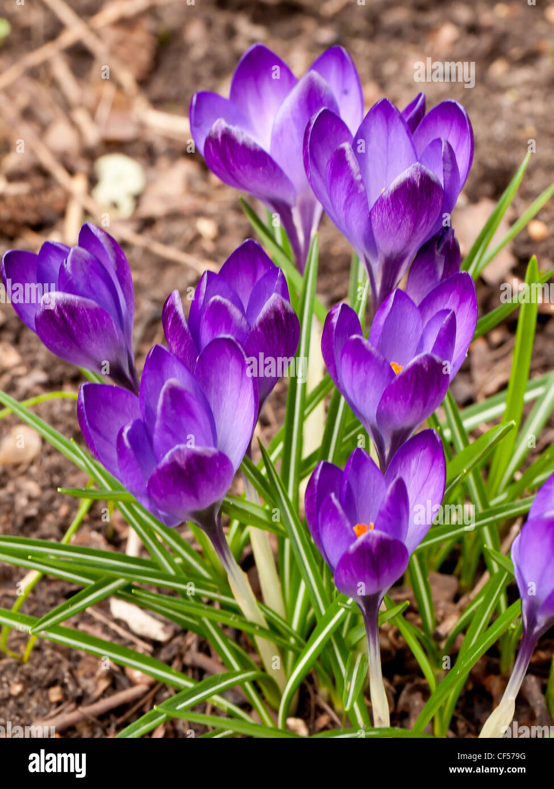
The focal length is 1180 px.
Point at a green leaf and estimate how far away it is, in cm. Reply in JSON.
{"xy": [517, 382], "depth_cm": 40.7}
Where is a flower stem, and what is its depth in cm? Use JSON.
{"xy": [248, 605], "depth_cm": 36.9}
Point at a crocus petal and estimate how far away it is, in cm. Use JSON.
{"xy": [228, 395], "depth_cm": 31.4}
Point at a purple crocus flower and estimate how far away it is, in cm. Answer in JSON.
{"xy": [374, 527], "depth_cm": 30.7}
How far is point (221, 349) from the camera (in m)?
0.31
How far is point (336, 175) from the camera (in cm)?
33.4
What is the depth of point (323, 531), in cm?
30.3
